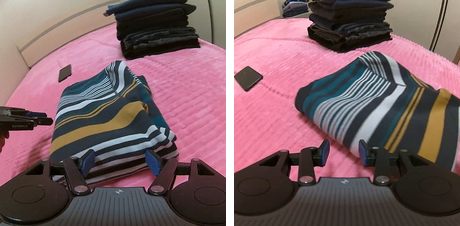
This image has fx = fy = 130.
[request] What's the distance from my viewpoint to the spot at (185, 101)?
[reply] Around 26 cm.
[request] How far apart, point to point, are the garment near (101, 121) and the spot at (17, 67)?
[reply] Around 173 cm.
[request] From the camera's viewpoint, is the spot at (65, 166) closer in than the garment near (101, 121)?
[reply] yes
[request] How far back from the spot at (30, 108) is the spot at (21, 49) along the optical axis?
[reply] It's 80 cm farther away.
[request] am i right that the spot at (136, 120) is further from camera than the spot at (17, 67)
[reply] no
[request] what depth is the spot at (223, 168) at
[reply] 14 cm from the camera.
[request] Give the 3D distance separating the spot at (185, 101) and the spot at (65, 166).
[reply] Best guess: 27 cm.
